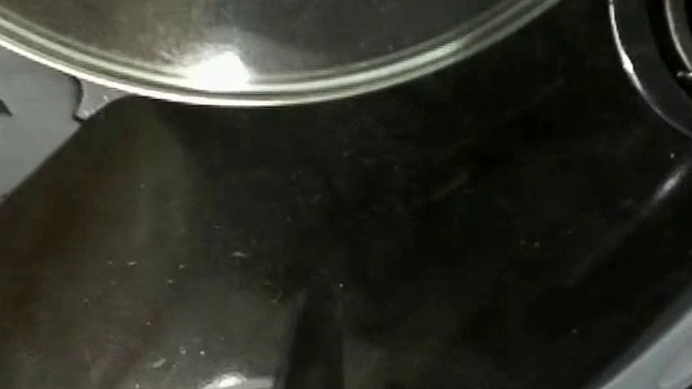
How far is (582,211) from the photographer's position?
1.346ft

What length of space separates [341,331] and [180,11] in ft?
0.626

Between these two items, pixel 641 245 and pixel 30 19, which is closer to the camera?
pixel 30 19

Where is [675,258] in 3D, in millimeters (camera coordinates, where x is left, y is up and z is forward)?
(-161, -31, 431)

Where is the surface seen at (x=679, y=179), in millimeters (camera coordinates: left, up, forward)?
(-153, 7, 406)

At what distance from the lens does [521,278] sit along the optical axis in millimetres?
428

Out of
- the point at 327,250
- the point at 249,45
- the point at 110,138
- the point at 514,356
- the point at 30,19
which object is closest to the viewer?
the point at 30,19

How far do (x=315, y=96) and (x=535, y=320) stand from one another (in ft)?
0.694

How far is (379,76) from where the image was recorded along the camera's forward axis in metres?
0.284

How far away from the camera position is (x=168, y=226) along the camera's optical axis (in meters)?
0.395

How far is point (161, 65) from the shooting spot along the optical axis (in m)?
0.280

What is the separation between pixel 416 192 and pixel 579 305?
0.110 m

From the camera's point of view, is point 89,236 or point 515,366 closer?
point 89,236

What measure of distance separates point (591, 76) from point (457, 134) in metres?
0.061

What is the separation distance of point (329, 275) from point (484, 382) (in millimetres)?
110

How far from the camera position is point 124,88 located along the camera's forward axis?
10.75 inches

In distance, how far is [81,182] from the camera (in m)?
0.380

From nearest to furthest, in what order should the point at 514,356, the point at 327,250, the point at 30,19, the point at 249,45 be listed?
the point at 30,19 → the point at 249,45 → the point at 327,250 → the point at 514,356

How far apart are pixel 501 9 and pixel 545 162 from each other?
0.429 feet

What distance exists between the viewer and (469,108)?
0.378 metres

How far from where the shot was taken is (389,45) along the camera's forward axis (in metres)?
0.287

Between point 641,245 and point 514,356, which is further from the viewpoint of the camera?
point 514,356

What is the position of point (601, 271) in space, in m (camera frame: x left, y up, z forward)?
(-0.124, -0.038, 0.431)
